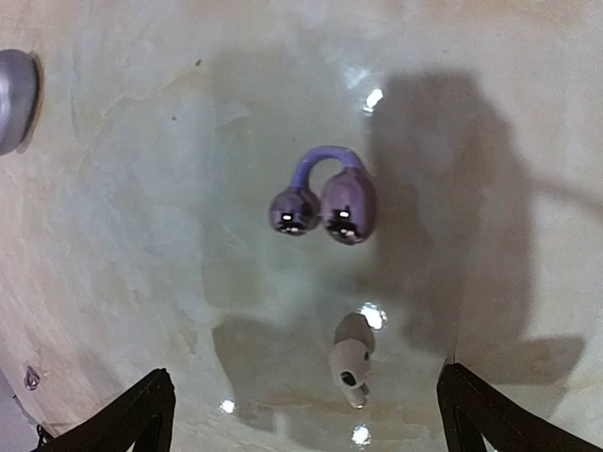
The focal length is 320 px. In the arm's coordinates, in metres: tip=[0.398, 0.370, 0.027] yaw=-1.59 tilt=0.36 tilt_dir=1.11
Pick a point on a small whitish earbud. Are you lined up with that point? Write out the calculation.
Small whitish earbud: pixel (352, 348)
Where the gripper would land: (321, 358)
Error right in the picture ~ 0.012 m
Error up in the picture ~ 0.011 m
Picture right, in the arm's axes = (cos(yaw), sin(yaw)) = (cos(-1.59), sin(-1.59)) = (-0.019, -1.000)
Picture up, in the arm's axes = (-sin(yaw), cos(yaw)) = (1.000, -0.019)
Move = error right * picture right + error up * picture up = 0.012 * (-0.019, -1.000) + 0.011 * (1.000, -0.019) = (0.011, -0.012) m
New position = tip + move = (0.398, 0.370) + (0.011, -0.012) = (0.409, 0.358) m
Distance to move = sqrt(0.011**2 + (-0.012)**2) = 0.016 m
Lined up (within 0.02 m)? 0.016 < 0.02, so yes
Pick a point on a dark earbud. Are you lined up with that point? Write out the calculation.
Dark earbud: pixel (346, 207)
Where the gripper would land: (321, 358)
Error right in the picture ~ 0.011 m
Error up in the picture ~ 0.059 m
Picture right, in the arm's axes = (cos(yaw), sin(yaw)) = (cos(-1.59), sin(-1.59)) = (-0.019, -1.000)
Picture up, in the arm's axes = (-sin(yaw), cos(yaw)) = (1.000, -0.019)
Move = error right * picture right + error up * picture up = 0.011 * (-0.019, -1.000) + 0.059 * (1.000, -0.019) = (0.059, -0.012) m
New position = tip + move = (0.398, 0.370) + (0.059, -0.012) = (0.457, 0.358) m
Distance to move = sqrt(0.059**2 + (-0.012)**2) = 0.060 m
Lined up (within 0.02 m)? 0.060 >= 0.02, so no
